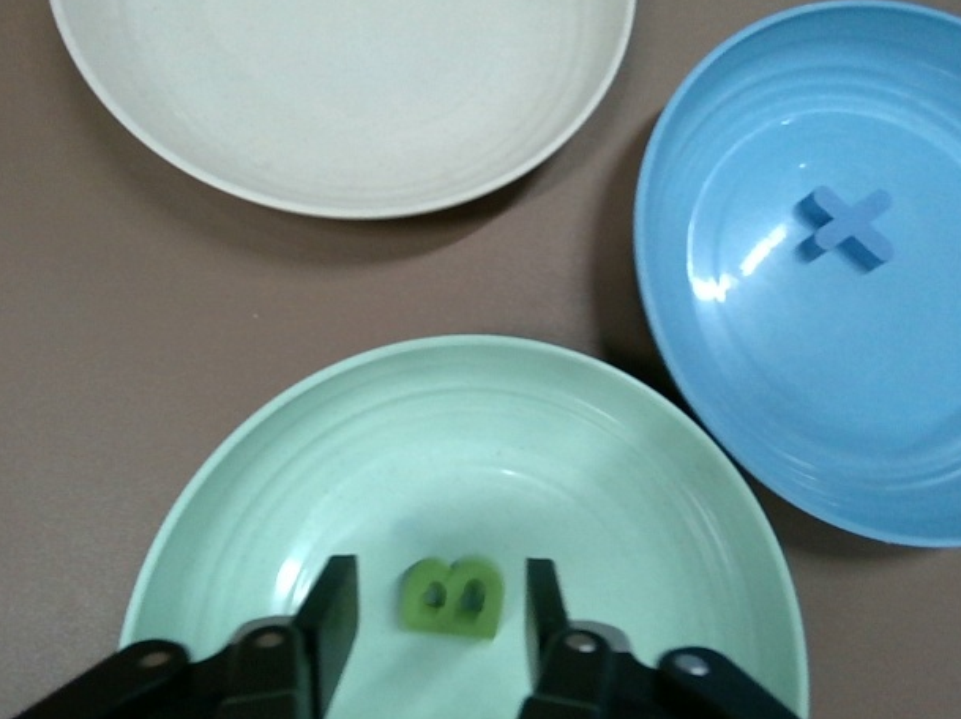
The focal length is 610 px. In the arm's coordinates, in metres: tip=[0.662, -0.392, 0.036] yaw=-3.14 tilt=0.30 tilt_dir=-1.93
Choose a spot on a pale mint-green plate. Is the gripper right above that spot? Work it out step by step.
Pale mint-green plate: pixel (510, 450)
Where the gripper would land: (436, 593)
Error right in the image ≈ 0.025 m
Error up in the image ≈ 0.044 m
Image right, in the arm's axes = (cos(yaw), sin(yaw)) = (cos(-3.14), sin(-3.14)) = (-1.000, -0.002)
Image up, in the arm's axes = (-sin(yaw), cos(yaw)) = (0.002, -1.000)
Move = error right × image right + error up × image up = 0.025 × (-1.000, -0.002) + 0.044 × (0.002, -1.000) = (-0.025, -0.044) m
Target = tip + move = (0.662, -0.392) + (-0.025, -0.044) = (0.637, -0.436) m
Length of the move = √((-0.025)² + (-0.044)²) = 0.051 m
Lined up (within 0.02 m)? 0.051 ≥ 0.02, so no
